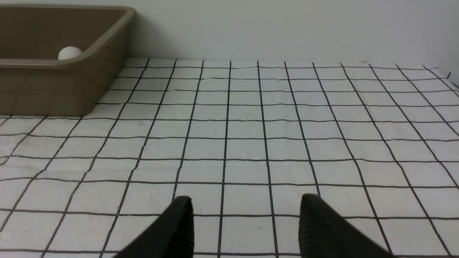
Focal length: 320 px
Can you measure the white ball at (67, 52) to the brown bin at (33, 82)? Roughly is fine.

roughly 0.15 m

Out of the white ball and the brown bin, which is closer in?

the brown bin

